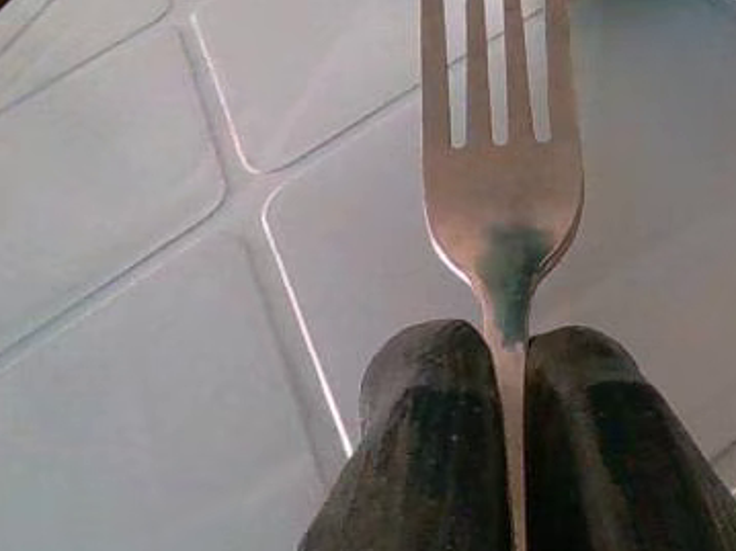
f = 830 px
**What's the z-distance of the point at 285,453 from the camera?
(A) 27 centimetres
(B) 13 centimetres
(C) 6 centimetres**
B

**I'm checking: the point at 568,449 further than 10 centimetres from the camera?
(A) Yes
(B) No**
B

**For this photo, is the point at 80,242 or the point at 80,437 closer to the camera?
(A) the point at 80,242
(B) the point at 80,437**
B

